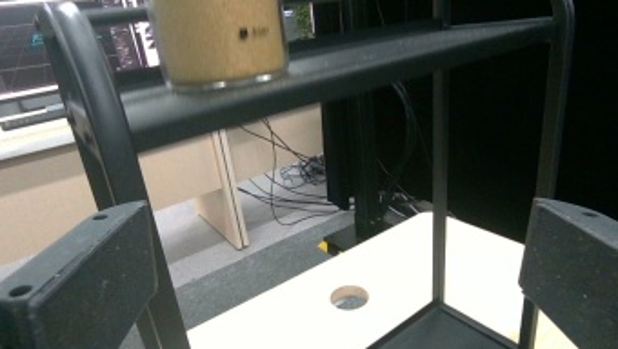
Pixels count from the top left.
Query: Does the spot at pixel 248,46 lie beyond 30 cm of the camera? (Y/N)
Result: N.
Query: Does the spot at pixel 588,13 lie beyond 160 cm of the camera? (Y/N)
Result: N.
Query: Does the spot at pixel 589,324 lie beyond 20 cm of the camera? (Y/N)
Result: N.
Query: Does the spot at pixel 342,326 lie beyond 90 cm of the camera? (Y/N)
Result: N.
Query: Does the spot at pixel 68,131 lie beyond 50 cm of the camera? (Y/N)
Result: Y.
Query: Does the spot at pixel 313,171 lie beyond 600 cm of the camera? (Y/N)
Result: N.
